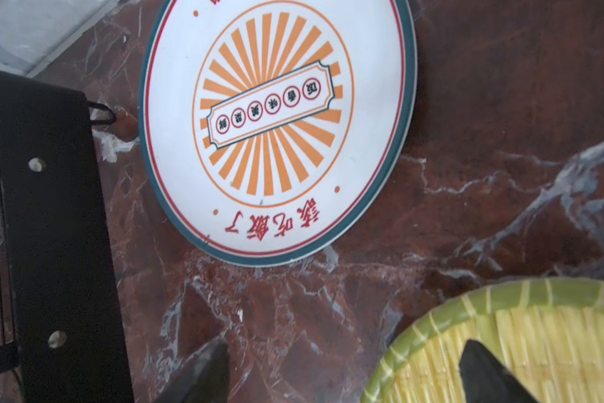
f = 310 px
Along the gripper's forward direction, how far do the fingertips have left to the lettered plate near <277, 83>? About 0.122 metres.
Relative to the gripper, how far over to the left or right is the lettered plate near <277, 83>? Left: 0.040 metres.
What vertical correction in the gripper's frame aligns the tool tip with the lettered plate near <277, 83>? Up: 0.051 metres.
